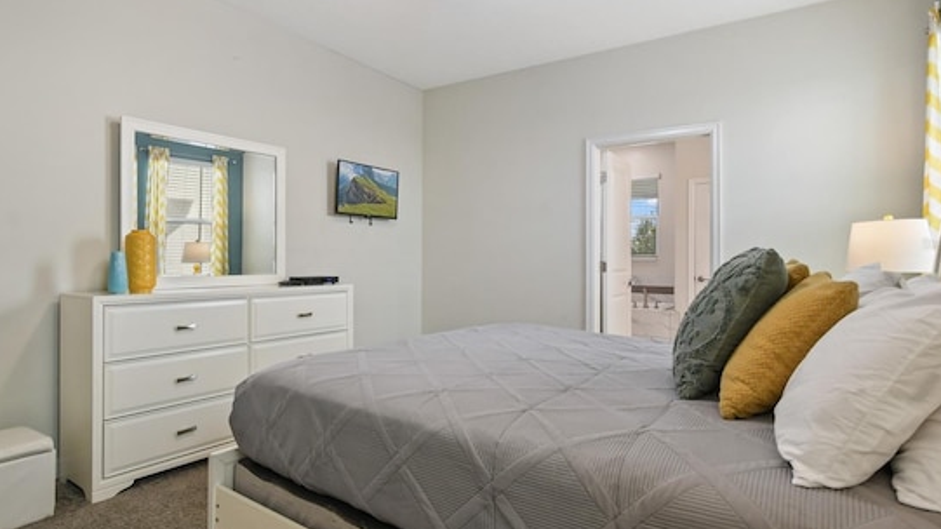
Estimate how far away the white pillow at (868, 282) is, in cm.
165.6
